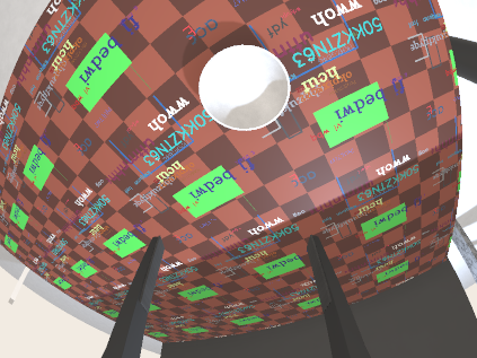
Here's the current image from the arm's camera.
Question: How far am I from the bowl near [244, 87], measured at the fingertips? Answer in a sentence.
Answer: The fingertips are 24.9 cm from the bowl near [244, 87].

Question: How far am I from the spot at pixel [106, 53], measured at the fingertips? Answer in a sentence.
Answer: The fingertips are 33.0 cm from the spot at pixel [106, 53].

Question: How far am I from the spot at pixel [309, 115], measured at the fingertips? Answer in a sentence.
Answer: The fingertips are 27.2 cm from the spot at pixel [309, 115].

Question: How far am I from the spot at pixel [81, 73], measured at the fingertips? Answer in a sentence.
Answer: The fingertips are 35.9 cm from the spot at pixel [81, 73].

